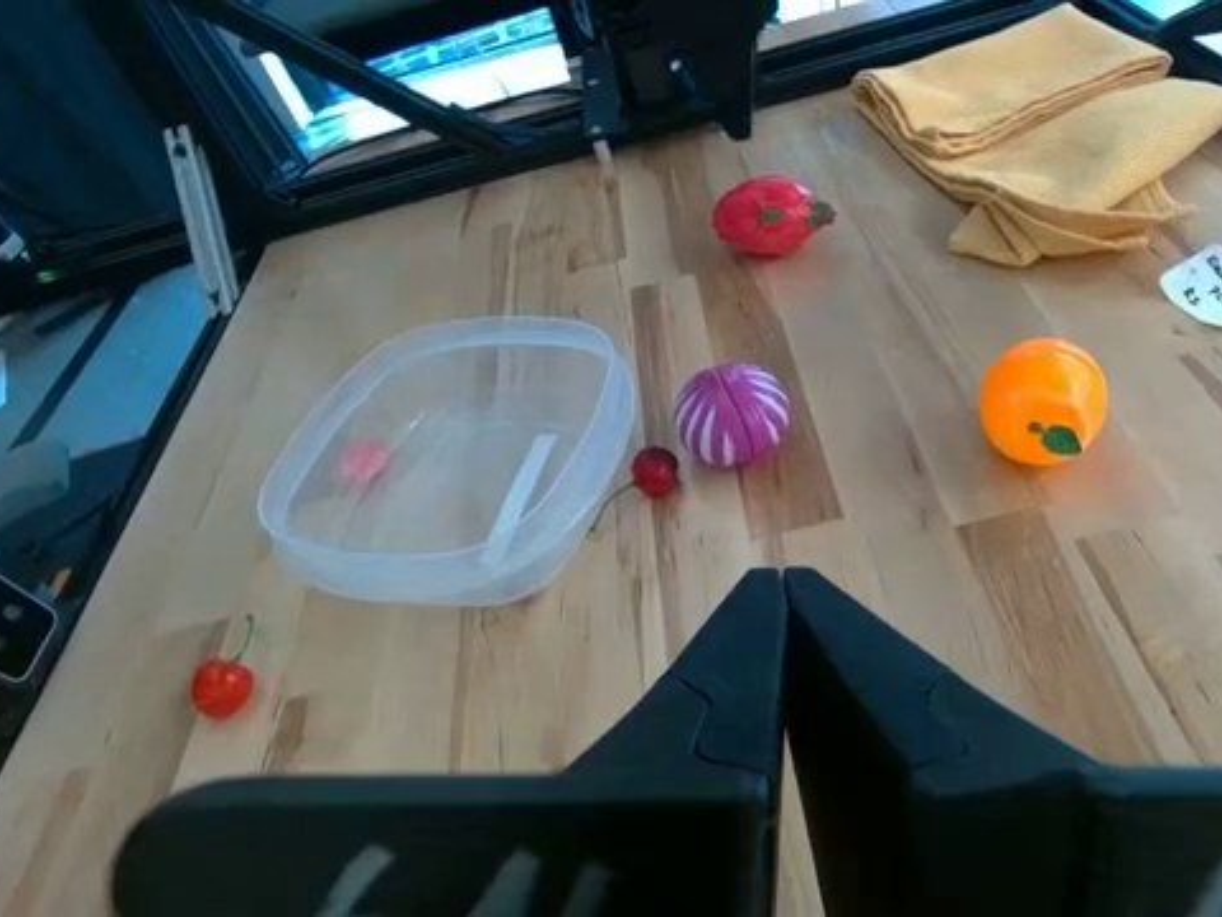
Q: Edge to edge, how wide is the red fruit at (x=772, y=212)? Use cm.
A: 5.8 centimetres
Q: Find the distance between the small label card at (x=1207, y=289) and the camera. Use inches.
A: Depth: 17.1 inches.
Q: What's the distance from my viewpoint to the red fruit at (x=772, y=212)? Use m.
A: Somewhere near 0.517 metres.
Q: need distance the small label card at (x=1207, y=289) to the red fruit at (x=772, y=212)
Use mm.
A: ~247 millimetres
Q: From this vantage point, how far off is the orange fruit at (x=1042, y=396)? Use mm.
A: Estimated at 351 millimetres.
